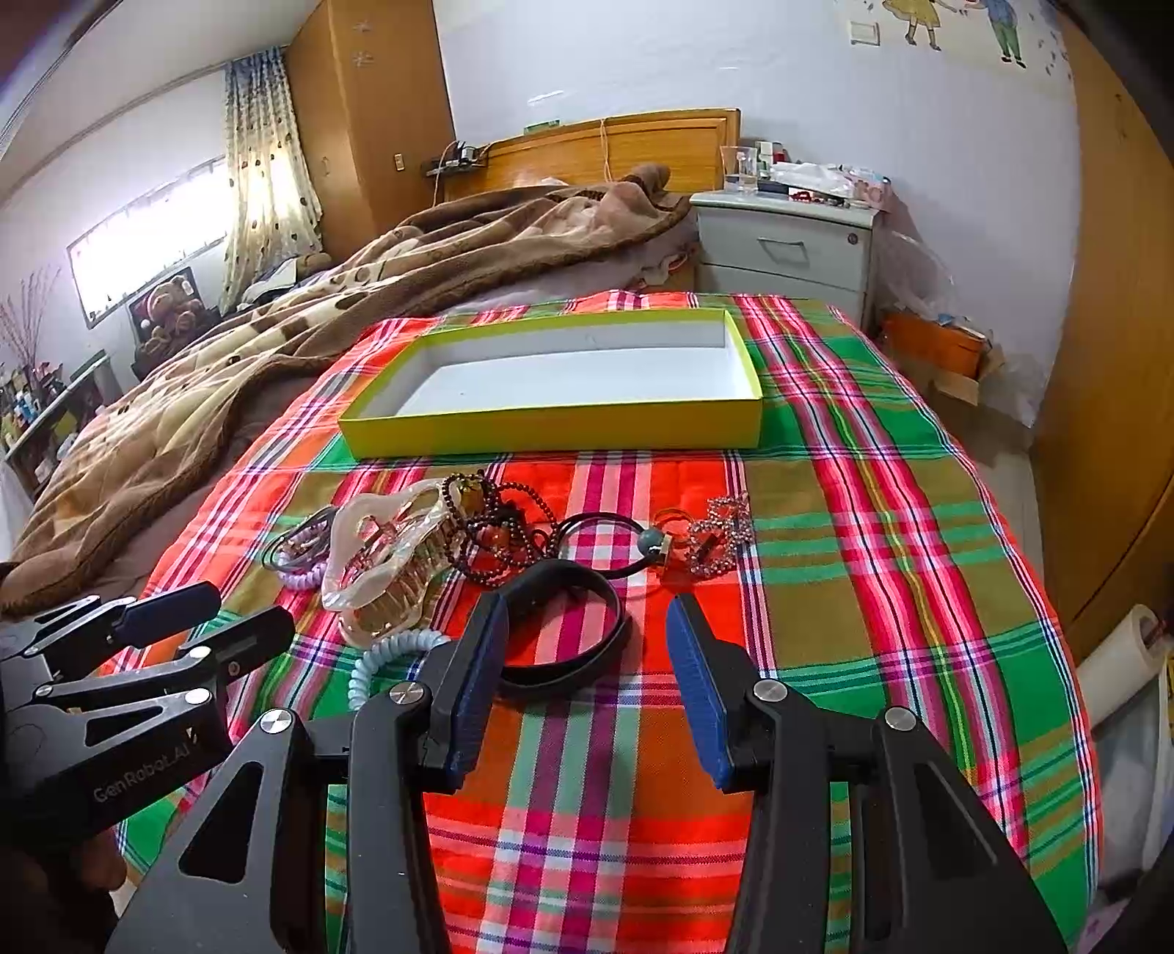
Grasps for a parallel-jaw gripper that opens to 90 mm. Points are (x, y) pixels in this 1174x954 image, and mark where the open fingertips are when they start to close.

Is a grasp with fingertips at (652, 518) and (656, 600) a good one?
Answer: Yes

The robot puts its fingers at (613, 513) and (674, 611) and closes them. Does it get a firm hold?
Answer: Yes

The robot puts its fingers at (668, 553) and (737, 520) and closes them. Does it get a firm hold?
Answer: No

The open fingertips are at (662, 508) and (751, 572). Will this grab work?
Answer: Yes

